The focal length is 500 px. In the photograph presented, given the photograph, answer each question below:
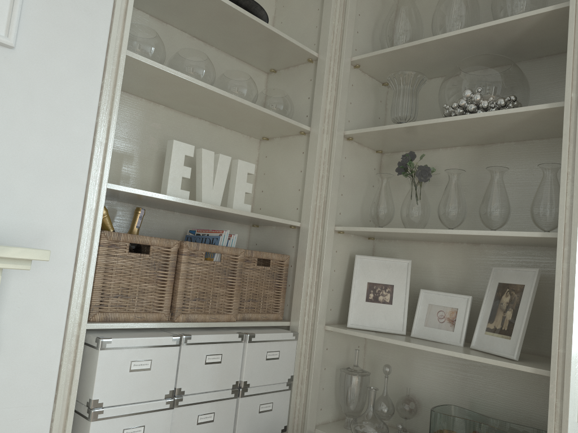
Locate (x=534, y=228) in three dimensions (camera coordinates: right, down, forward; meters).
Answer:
(0.91, 0.05, 1.86)

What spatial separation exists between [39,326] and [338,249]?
3.99 ft

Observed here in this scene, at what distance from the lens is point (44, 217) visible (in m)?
1.29

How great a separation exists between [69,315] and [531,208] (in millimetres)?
1488

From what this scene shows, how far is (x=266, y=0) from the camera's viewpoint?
239 cm

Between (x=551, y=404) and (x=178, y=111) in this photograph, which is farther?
(x=178, y=111)

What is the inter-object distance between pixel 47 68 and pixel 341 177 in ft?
4.01

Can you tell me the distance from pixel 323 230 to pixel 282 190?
28 cm

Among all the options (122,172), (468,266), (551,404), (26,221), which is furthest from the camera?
(468,266)

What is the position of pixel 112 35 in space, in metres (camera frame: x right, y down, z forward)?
(-0.50, -0.51, 1.42)

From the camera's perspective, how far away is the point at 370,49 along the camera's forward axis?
2297mm

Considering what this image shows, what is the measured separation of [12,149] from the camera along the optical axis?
1237 millimetres

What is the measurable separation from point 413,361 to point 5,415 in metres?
1.51

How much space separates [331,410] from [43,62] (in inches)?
65.9

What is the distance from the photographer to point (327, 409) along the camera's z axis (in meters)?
2.09

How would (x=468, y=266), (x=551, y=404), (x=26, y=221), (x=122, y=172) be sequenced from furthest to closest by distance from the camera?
(x=468, y=266), (x=122, y=172), (x=551, y=404), (x=26, y=221)

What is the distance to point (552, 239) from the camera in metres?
1.57

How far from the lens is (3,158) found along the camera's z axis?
48.1 inches

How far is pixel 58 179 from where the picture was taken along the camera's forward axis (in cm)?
132

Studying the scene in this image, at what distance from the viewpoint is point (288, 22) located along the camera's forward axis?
2.35 meters

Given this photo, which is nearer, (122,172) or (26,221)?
(26,221)

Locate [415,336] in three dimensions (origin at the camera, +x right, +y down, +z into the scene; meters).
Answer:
(0.49, 0.46, 1.93)

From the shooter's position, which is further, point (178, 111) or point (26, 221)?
point (178, 111)
